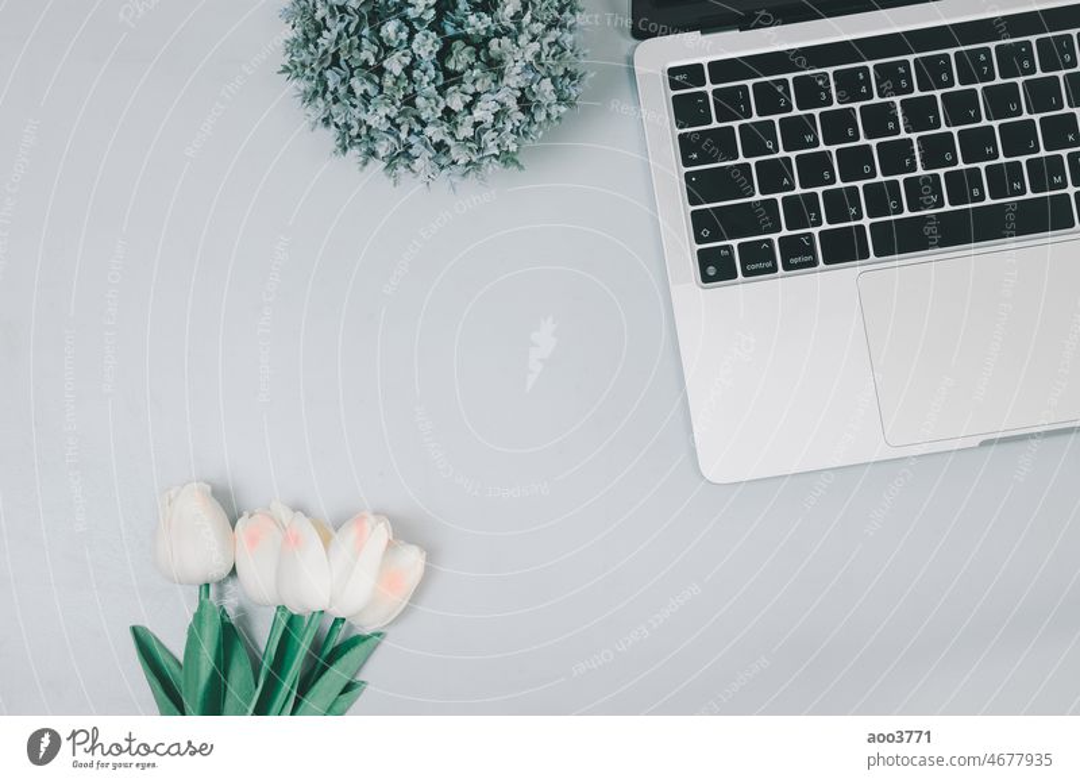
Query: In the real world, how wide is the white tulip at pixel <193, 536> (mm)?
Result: That'd be about 36 mm.
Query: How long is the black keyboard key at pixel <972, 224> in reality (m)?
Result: That's around 0.095 m.
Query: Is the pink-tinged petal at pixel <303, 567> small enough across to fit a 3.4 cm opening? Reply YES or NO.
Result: YES
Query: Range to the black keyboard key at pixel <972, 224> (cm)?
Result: Depth: 70.0 cm.
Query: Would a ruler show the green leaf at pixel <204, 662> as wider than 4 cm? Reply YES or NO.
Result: NO
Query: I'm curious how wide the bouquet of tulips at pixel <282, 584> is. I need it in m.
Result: Maybe 0.138 m.
